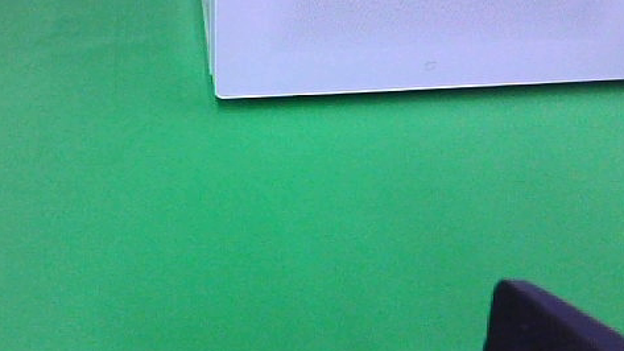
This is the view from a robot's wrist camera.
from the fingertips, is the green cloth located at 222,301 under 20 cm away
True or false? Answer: False
